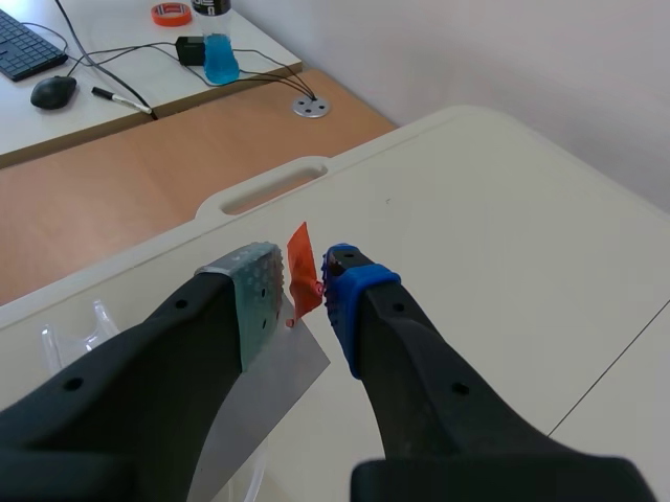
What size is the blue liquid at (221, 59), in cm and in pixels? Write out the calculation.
Real size ≈ 8.9 cm
Edges: (221, 35), (221, 84)
Apparent size = 84 - 35 = 49 px
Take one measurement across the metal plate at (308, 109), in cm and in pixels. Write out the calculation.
Real size ≈ 7.4 cm
Edges: (292, 107), (330, 107)
Apparent size = 330 - 292 = 38 px
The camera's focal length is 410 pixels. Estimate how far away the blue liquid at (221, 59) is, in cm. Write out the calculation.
Distance from the camera = focal length * real size / apparent size = 410 * 8.9 / 49 = 74.5 cm
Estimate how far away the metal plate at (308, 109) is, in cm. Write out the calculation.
Distance from the camera = focal length * real size / apparent size = 410 * 7.4 / 38 = 79.8 cm
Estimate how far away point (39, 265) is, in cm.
54.1
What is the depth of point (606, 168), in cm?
52.4
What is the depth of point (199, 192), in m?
0.639
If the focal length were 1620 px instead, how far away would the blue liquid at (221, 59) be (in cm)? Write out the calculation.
Distance from the camera = focal length * real size / apparent size = 1620 * 8.9 / 49 = 294.2 cm
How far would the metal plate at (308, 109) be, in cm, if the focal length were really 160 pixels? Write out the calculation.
Distance from the camera = focal length * real size / apparent size = 160 * 7.4 / 38 = 31.2 cm
